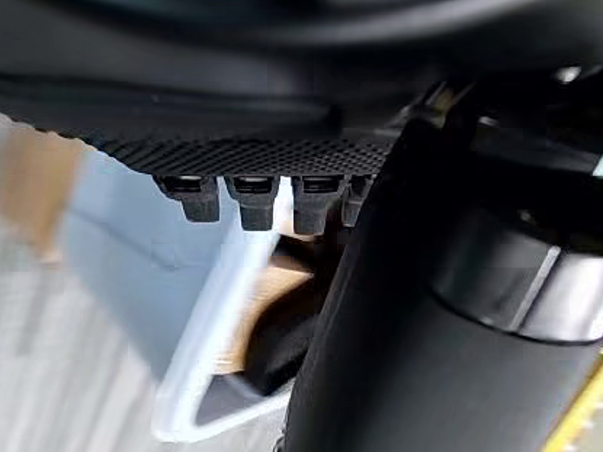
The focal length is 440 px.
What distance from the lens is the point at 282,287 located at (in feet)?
1.60

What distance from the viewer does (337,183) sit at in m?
0.14

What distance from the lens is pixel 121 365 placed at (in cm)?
98.7

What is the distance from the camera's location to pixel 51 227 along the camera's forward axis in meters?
0.55

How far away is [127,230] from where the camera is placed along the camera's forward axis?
465 mm

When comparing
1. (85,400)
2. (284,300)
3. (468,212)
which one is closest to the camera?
(468,212)

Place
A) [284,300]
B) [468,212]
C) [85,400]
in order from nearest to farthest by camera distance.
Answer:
[468,212] < [284,300] < [85,400]

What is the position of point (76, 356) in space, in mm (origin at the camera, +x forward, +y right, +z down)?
(877, -469, 272)

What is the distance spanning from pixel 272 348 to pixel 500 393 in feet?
1.41

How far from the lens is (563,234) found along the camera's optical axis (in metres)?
0.05

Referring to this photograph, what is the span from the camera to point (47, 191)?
1.859 ft

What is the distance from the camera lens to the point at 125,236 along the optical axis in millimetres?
465

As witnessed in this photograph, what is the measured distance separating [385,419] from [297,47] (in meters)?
0.05

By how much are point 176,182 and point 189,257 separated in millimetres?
282

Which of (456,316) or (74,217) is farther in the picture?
(74,217)

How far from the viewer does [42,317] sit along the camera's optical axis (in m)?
0.78

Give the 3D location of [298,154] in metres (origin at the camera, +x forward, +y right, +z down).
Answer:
(0.090, -0.001, -0.014)

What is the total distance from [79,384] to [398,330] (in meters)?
1.04

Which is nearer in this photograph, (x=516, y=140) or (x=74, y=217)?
(x=516, y=140)

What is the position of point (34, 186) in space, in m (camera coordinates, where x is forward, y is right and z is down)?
(0.582, -0.359, -0.051)
